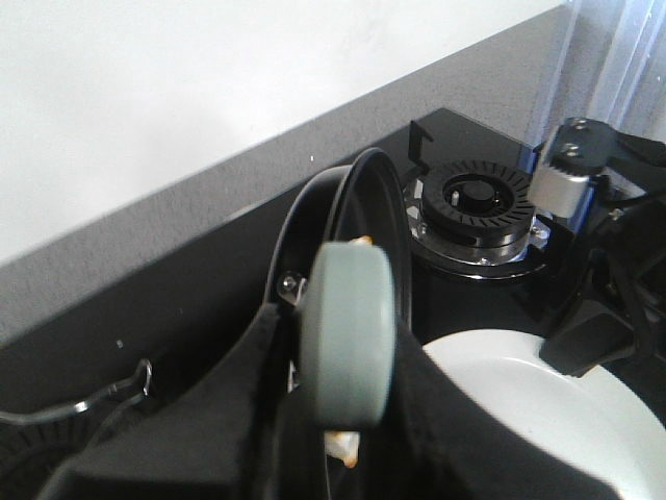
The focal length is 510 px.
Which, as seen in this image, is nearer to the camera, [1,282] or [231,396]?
[231,396]

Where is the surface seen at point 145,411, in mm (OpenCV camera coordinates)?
(-140, 137, 382)

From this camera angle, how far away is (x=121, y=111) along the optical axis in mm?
512

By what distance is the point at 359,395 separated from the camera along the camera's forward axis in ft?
0.291

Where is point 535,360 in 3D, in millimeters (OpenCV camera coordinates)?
(135, 90, 345)

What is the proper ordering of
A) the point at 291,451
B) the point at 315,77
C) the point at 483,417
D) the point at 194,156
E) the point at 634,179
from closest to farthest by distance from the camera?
the point at 483,417, the point at 291,451, the point at 634,179, the point at 194,156, the point at 315,77

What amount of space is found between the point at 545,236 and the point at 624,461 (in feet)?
0.719

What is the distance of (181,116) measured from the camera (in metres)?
0.559

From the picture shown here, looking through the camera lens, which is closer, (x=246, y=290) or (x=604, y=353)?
(x=604, y=353)

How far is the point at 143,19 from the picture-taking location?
1.577 ft

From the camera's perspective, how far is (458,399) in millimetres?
82

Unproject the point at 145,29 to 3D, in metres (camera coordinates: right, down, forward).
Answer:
(-0.179, -0.186, 0.487)

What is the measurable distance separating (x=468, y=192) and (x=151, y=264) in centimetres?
32.8

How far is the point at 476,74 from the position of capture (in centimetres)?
81.1

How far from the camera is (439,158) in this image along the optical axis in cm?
62.8

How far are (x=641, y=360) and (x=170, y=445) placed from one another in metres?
0.242

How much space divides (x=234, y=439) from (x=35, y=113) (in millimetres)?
487

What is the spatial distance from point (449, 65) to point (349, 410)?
0.815m

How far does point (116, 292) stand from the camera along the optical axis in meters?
0.482

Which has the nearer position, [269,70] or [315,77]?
[269,70]

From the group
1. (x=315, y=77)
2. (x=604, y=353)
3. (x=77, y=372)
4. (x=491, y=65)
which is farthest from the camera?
(x=491, y=65)

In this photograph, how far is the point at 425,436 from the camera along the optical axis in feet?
0.231

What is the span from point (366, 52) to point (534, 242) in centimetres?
35.8
